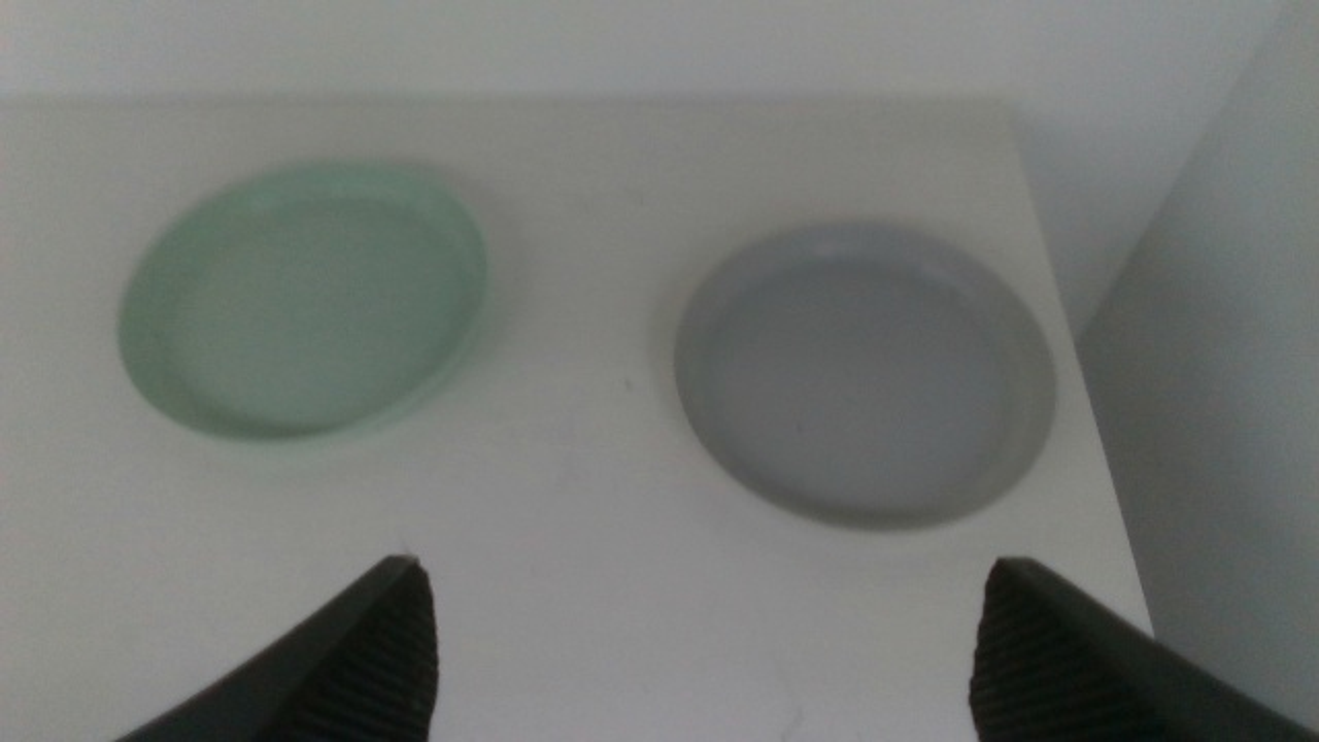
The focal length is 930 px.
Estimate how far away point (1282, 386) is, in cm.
54.2
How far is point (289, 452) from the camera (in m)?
0.450
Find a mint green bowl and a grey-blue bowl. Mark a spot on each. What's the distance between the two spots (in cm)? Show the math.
Mint green bowl: pixel (306, 299), depth ≈ 49.9 cm
Grey-blue bowl: pixel (866, 372), depth ≈ 47.5 cm
Difference across the image ≈ 29.6 cm
Depth difference = 49.9 − 47.5 = 2.4 cm
Straight-line distance = √(difference across the image² + depth difference²) = √(29.6² + 2.4²) = 29.7 cm
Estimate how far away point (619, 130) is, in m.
0.570
